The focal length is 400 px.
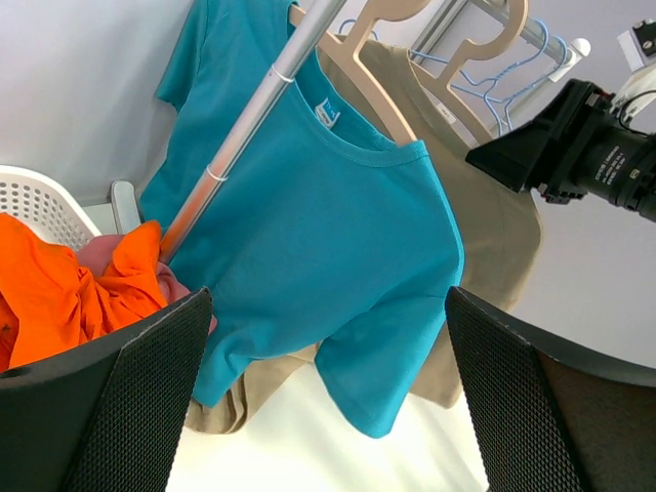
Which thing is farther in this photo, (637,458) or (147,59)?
(147,59)

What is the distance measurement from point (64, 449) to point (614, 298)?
2.698 feet

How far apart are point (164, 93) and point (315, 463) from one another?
1.755ft

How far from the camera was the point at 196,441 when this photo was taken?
1.609 feet

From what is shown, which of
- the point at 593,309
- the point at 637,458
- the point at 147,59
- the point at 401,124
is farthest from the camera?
the point at 593,309

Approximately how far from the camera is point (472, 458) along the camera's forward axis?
27.57 inches

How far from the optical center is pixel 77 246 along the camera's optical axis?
0.510 m

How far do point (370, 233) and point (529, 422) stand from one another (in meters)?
0.270

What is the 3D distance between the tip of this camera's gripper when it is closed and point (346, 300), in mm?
229

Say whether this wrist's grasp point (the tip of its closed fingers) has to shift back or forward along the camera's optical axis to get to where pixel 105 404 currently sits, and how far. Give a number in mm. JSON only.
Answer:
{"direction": "back", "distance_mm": 69}

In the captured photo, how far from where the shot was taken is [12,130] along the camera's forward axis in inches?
17.62

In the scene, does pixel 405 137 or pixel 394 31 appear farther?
pixel 394 31

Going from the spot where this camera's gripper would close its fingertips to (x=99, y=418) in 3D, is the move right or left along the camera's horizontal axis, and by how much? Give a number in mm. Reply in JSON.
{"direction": "left", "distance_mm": 44}

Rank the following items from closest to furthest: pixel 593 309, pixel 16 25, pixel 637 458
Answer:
1. pixel 637 458
2. pixel 16 25
3. pixel 593 309

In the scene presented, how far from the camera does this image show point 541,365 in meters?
0.083

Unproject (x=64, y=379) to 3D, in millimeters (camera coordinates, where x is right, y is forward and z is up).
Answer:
(-48, 71, -23)

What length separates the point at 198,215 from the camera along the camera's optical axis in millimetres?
444

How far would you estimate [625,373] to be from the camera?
0.071 meters

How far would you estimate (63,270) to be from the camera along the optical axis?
1.299ft

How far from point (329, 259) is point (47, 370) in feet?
1.024

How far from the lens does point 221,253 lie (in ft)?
1.614

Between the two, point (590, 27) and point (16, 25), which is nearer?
point (16, 25)

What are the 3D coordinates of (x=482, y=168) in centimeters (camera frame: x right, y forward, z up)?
(15.4, 40.8, 8.2)

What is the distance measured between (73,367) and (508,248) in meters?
0.408

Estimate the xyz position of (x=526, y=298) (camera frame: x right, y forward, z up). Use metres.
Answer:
(0.386, 0.788, -0.098)

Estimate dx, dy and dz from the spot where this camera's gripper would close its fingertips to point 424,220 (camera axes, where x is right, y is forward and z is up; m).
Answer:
(0.077, 0.172, 0.040)

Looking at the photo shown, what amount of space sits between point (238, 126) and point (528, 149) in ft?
0.881
